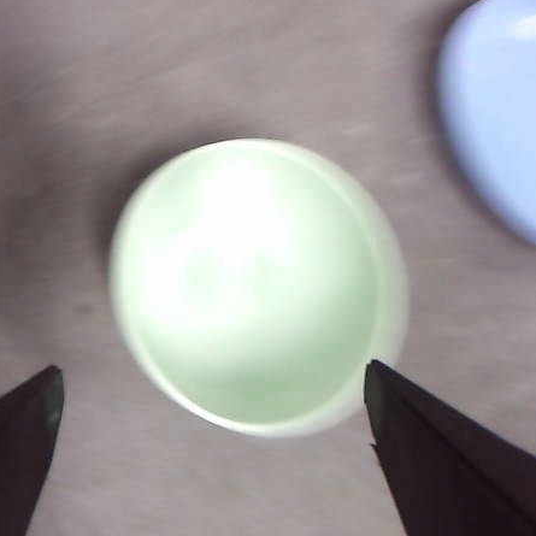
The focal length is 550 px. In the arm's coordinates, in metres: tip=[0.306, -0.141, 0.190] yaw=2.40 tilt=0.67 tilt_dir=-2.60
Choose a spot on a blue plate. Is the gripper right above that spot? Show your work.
Blue plate: at (516, 59)
Where the gripper would land: (163, 390)
Gap right in the image ≈ 0.244 m
Gap up in the image ≈ 0.221 m
Image right, in the arm's axes = (cos(yaw), sin(yaw)) = (cos(2.40), sin(2.40)) = (-0.737, 0.675)
Image up, in the arm's axes = (-sin(yaw), cos(yaw)) = (-0.675, -0.737)
Move = gap right × image right + gap up × image up = 0.244 × (-0.737, 0.675) + 0.221 × (-0.675, -0.737) = (-0.329, 0.002) m
New position = tip + move = (0.306, -0.141) + (-0.329, 0.002) = (-0.023, -0.139) m
Distance to move = √((-0.329)² + 0.002²) = 0.329 m
Lined up (within 0.02 m)? 0.329 ≥ 0.02, so no
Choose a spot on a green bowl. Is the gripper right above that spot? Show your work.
Green bowl: at (257, 271)
Where the gripper would land: (163, 390)
Gap right in the image ≈ 0.056 m
Gap up in the image ≈ 0.063 m
Image right, in the arm's axes = (cos(yaw), sin(yaw)) = (cos(2.40), sin(2.40)) = (-0.737, 0.675)
Image up, in the arm's axes = (-sin(yaw), cos(yaw)) = (-0.675, -0.737)
Move = gap right × image right + gap up × image up = 0.056 × (-0.737, 0.675) + 0.063 × (-0.675, -0.737) = (-0.084, -0.009) m
New position = tip + move = (0.306, -0.141) + (-0.084, -0.009) = (0.222, -0.150) m
Distance to move = √((-0.084)² + (-0.009)²) = 0.084 m
Lined up (within 0.02 m)? 0.084 ≥ 0.02, so no
